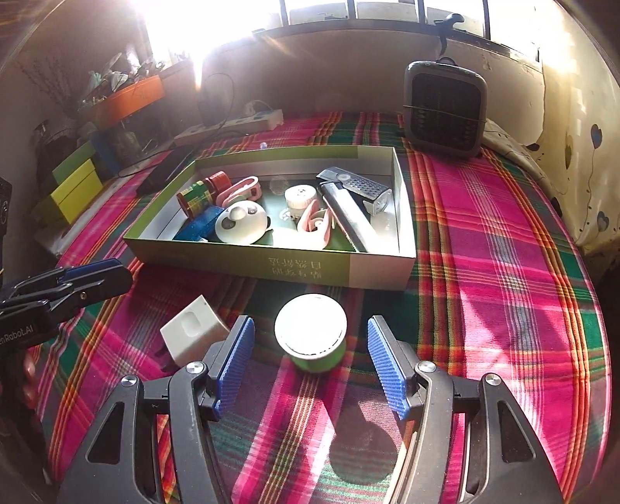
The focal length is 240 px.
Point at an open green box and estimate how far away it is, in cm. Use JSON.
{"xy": [337, 268], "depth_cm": 14.0}
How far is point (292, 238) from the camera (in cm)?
18.9
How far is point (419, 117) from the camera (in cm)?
24.9
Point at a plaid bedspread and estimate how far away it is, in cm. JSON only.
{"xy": [504, 271], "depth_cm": 14.1}
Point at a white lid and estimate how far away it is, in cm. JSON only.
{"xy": [311, 336], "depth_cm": 10.4}
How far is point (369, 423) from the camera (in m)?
0.098
